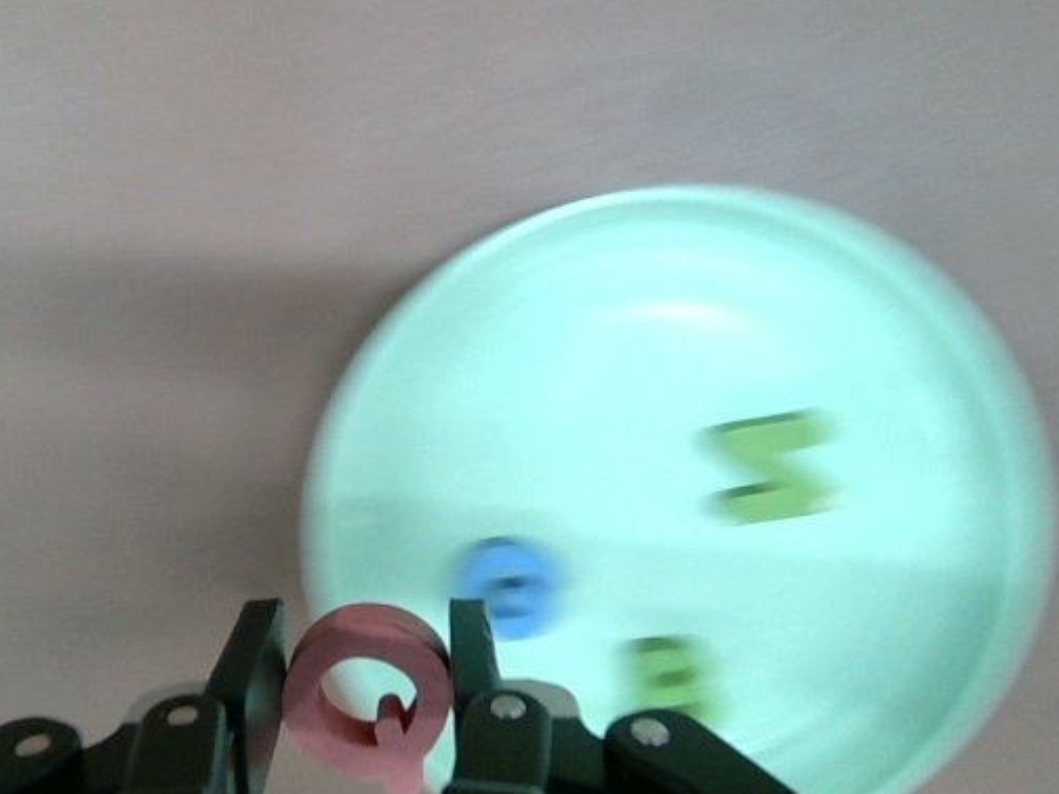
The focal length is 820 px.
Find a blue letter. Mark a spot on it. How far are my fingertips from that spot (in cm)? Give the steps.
Where the fingertips would meet: at (363, 643), depth: about 16.4 cm
Blue letter: at (510, 586), depth: about 24.9 cm
Ahead = object depth - fingertip depth = 24.9 - 16.4 = 8.5 cm
Right of the fingertips: about 3.9 cm
Down from the fingertips: about 1.4 cm
Straight-line distance = sqrt(ahead^2 + right^2 + down^2) = sqrt(8.5^2 + 3.9^2 + 1.4^2) = 9.5 cm
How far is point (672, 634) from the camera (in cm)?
25.3
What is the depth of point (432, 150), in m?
0.241
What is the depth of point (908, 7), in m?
0.226
